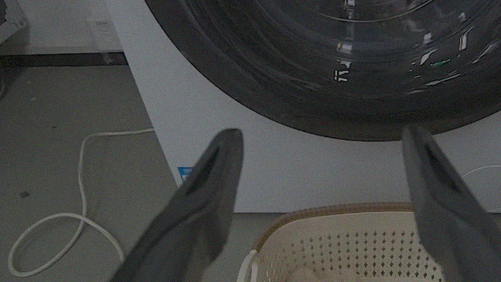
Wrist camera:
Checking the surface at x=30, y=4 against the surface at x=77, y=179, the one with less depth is the surface at x=77, y=179.
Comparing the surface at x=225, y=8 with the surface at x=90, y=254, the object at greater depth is the surface at x=90, y=254.
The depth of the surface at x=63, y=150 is 97.6 cm.
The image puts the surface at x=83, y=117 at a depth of 105.8 cm.
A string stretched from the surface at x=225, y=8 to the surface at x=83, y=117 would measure 73.0 cm.
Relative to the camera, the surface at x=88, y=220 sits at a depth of 79.2 cm.
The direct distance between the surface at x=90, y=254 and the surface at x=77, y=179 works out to 20.6 cm.
